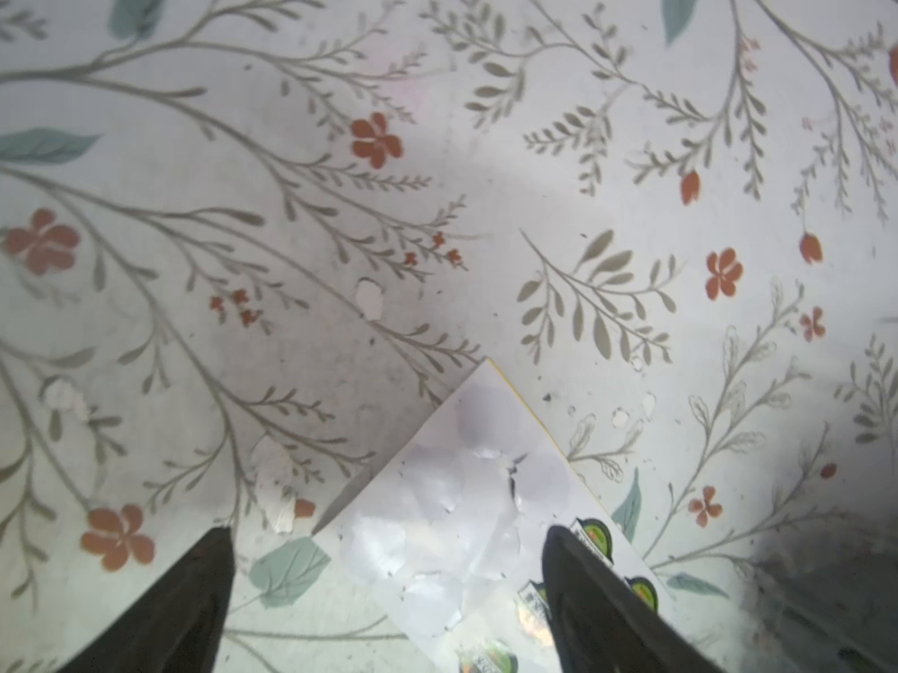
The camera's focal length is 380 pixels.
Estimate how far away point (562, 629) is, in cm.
8.2
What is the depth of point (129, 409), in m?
0.103
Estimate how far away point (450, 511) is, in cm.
11.9
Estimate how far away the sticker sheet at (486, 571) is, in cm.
12.0
